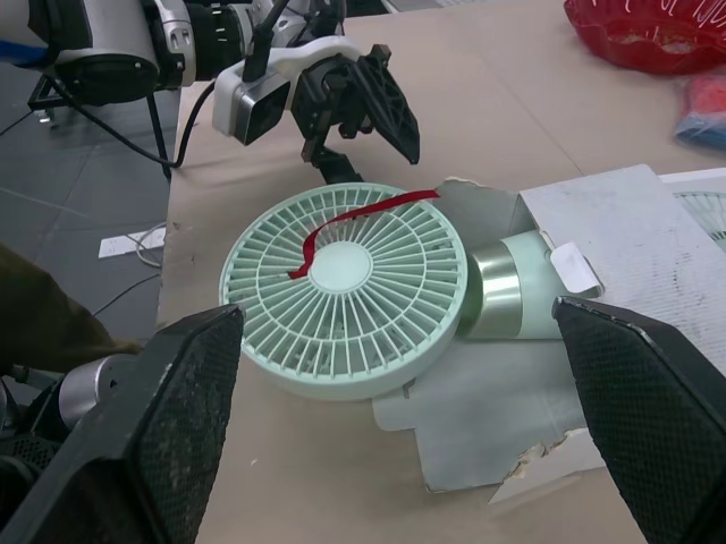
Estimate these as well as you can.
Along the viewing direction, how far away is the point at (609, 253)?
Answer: 24.5 centimeters
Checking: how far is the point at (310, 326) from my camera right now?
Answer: 24.3 centimeters
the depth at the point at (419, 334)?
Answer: 23.3 centimeters
